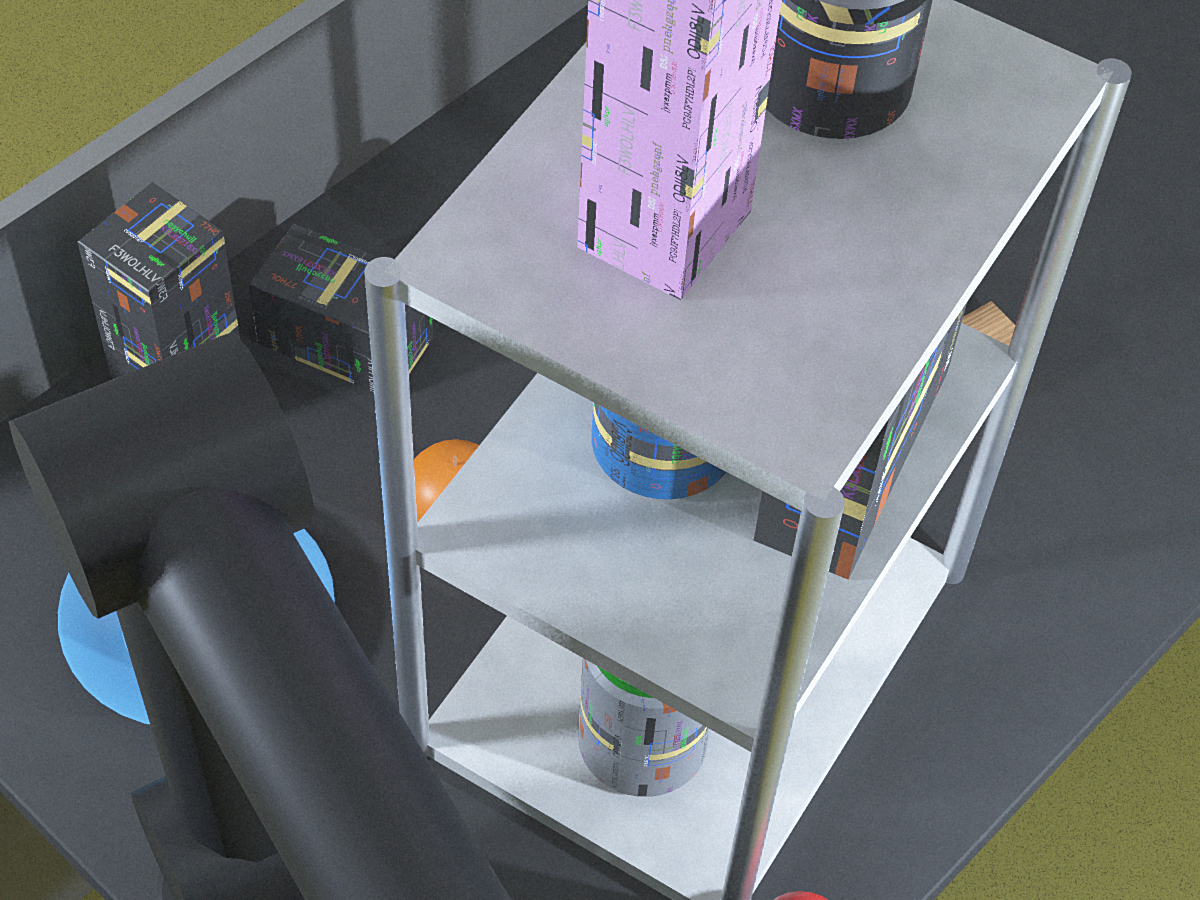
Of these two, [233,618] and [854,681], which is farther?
[854,681]

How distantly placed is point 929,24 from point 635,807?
0.57 m

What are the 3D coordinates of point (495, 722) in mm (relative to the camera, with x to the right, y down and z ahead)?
(-72, 189, 1528)

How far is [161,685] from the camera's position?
1.16 meters

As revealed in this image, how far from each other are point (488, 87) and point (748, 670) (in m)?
0.78

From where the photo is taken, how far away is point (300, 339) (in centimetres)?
169.2

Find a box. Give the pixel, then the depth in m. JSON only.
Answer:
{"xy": [323, 307], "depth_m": 1.654}

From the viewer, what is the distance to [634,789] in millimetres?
1485

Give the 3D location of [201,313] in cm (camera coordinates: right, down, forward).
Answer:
(-28.5, -9.7, 157.5)

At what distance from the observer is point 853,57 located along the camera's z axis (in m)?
1.10

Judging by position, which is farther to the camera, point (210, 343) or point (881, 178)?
point (881, 178)

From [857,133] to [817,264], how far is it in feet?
0.28

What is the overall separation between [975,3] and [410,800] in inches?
47.71

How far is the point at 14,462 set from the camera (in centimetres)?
165.5

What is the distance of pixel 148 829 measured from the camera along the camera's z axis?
1.34 meters

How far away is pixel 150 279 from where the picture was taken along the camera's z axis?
4.953 ft

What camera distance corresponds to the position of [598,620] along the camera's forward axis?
1284mm

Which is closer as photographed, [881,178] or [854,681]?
[881,178]
